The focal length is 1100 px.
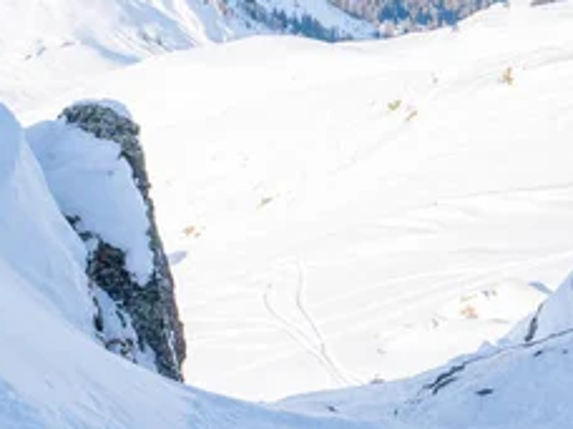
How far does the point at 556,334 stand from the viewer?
18927 millimetres

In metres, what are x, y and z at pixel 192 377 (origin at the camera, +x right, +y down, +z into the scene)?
(-2.66, 4.66, 31.99)

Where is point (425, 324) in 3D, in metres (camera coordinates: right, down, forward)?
(3.94, 3.12, 30.89)

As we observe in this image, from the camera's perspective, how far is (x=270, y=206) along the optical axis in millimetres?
55460

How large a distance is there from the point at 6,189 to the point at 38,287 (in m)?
1.51

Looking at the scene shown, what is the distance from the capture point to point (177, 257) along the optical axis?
5042 centimetres

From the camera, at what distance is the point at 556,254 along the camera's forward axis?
33.9 metres

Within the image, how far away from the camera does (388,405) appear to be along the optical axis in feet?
64.6

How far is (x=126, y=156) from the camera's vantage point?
779 inches

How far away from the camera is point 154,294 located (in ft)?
62.9

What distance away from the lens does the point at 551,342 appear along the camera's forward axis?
1837 cm

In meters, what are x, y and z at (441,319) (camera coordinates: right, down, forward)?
(4.34, 2.96, 30.69)

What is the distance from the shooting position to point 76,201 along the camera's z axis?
19.0m
